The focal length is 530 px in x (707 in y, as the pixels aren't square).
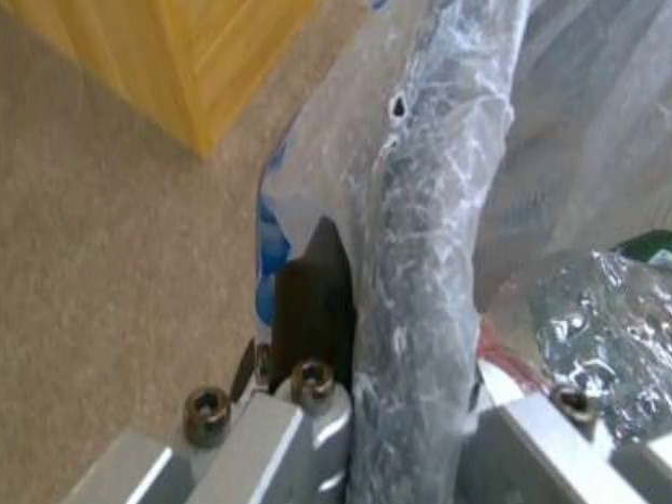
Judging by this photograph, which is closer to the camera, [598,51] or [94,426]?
[598,51]

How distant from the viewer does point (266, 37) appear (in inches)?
23.11

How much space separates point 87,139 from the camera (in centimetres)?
59.2

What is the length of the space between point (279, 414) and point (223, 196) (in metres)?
0.481

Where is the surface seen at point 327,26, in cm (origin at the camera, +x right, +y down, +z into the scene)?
(-1.1, -20.6, 64.0)

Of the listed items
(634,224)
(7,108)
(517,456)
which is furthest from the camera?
(7,108)

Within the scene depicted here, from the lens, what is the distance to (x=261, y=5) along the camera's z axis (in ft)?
1.839

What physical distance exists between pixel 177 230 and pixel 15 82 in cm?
28.9

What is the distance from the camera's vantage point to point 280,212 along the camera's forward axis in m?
0.136

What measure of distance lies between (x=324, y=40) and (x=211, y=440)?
58.0 cm

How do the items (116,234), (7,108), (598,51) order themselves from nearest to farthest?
(598,51) < (116,234) < (7,108)

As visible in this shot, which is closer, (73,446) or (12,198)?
(73,446)

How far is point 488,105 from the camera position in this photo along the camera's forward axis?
99mm

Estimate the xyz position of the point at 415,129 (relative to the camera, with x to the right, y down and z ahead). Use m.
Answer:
(0.015, -0.017, 0.099)

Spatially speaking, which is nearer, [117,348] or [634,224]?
[634,224]

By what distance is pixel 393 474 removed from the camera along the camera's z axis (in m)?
0.093

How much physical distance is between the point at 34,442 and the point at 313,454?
0.466m

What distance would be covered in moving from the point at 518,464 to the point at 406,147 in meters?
0.045

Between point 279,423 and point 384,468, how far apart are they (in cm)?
2.1

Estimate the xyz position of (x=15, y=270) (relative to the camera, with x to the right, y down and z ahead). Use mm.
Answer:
(-335, 14, 526)

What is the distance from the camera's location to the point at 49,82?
0.629m

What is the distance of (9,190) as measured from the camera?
22.25 inches

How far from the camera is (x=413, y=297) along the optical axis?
3.70 inches
